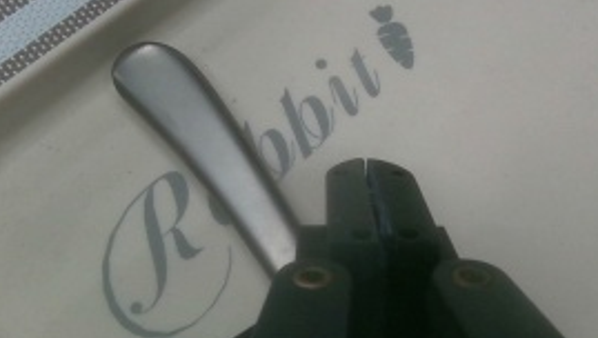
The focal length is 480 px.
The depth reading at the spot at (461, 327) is 2.4 in.
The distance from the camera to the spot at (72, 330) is 4.2 in.
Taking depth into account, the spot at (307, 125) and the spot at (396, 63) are 1.2 in apart.
